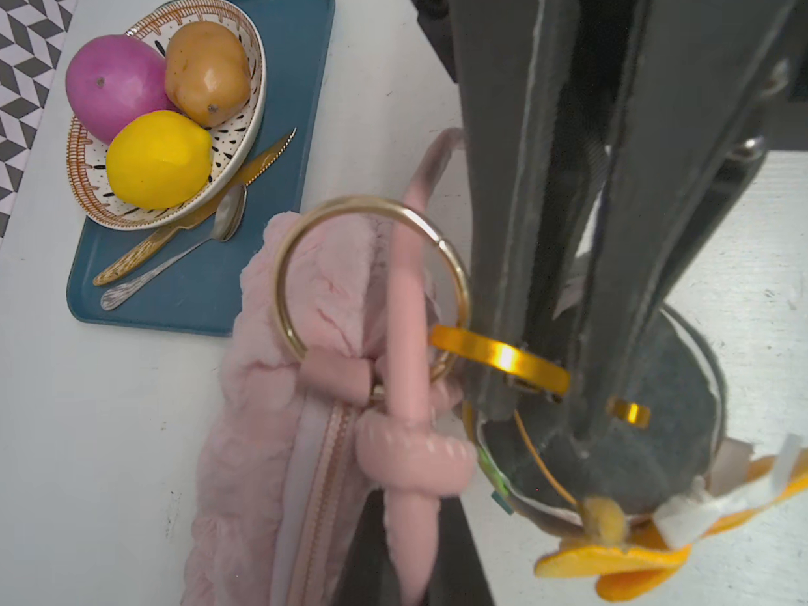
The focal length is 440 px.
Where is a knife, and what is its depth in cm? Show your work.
Location: (258, 165)
Opposite edges: (98, 286), (290, 142)
Apparent span = √((290 - 98)² + (286 - 142)²) = 240 px
Real span ≈ 20.2 cm
Distance from the camera = focal length · real span / apparent span = 440 · 20.2 / 240 = 37.0 cm
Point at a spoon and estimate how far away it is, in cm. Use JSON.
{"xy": [227, 219], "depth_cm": 33.2}
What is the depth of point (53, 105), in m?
0.474
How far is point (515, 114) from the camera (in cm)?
7.3
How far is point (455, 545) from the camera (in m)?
0.069
